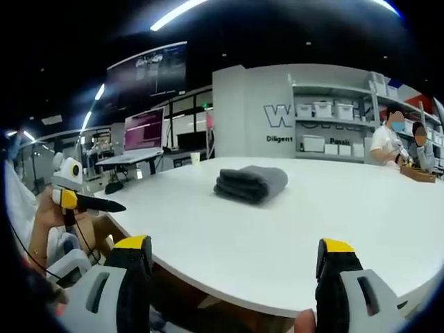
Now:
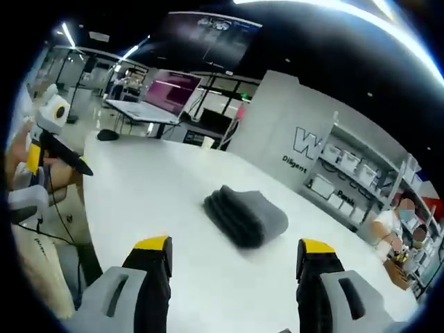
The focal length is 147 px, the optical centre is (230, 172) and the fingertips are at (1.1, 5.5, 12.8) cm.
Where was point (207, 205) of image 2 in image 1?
[217, 192]
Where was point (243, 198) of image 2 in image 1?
[239, 170]
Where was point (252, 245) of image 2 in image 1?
[263, 195]
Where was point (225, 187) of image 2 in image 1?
[223, 170]
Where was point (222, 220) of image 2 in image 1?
[233, 194]
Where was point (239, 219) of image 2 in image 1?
[245, 184]
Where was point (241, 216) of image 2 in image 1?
[244, 181]
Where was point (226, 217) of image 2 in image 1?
[235, 189]
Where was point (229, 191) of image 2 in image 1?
[227, 171]
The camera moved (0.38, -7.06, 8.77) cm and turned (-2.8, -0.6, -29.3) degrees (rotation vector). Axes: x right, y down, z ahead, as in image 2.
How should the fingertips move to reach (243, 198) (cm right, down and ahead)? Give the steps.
In image 1: (239, 170)
Lens distortion: small
Without the rotation = (239, 170) rotated by (2.8, 0.6, 29.3) degrees = (242, 168)
Disparity in y = 168 − 198 = -30 px
Pixels from centre = 168 − 172 = -4 px
Depth = (focal length × move down − pixels from centre × move ahead) / disparity = (147 × (-7.06) − (-4) × 8.77) / (-30) = (-1037.82 − (-35.08)) / (-30) = -1002.74 / (-30) = 33.4 cm
Right of the camera = (x − centre x) × depth / focal length = (243 − 230) × 33.4 / 147 = 3.0 cm
Down from the camera = (y − centre y) × depth / focal length = (198 − 172) × 33.4 / 147 = 5.9 cm
From the fingertips = (right, down, depth) − fingertips = (3.0, 5.9, 33.4) − (1.1, 5.5, 12.8) = (1.9, 0.4, 20.6) cm
Between the fingers? no
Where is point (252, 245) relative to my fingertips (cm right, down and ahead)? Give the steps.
In image 1: (263, 195)
Lens distortion: too large to triangulate
Depth by eye ≈ 26.4 cm
Right of the camera ≈ 4.5 cm
Down from the camera ≈ 14.4 cm
From the fingertips = (right, down, depth) − fingertips = (4.5, 14.4, 26.4) − (1.1, 5.5, 12.8) = (3.4, 8.9, 13.6) cm
Between the fingers? no
